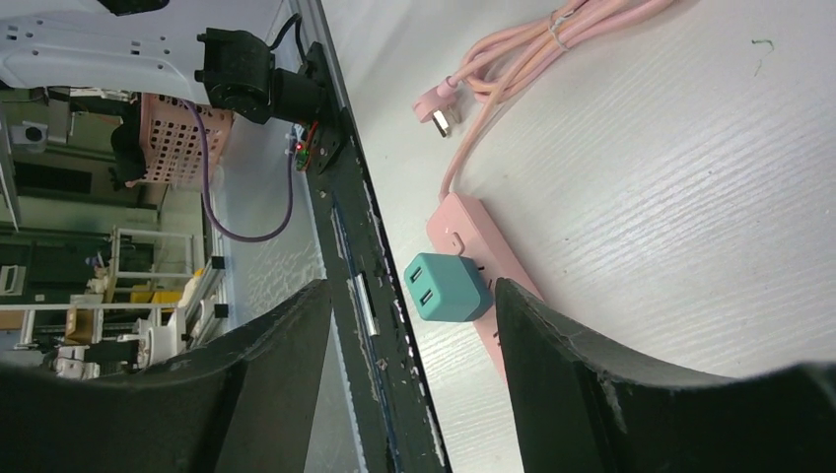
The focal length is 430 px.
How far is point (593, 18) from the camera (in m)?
0.25
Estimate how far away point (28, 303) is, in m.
4.00
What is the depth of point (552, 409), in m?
0.09
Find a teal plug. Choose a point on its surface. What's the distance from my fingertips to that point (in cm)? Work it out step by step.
Where the fingertips would meet: at (411, 286), depth ≈ 15.0 cm
Teal plug: at (447, 287), depth ≈ 26.2 cm
Ahead = object depth − fingertip depth = 26.2 − 15.0 = 11.2 cm
Right of the fingertips ≈ 2.1 cm
Down from the fingertips ≈ 1.3 cm
Straight-line distance = √(ahead² + right² + down²) = √(11.2² + 2.1² + 1.3²) = 11.5 cm
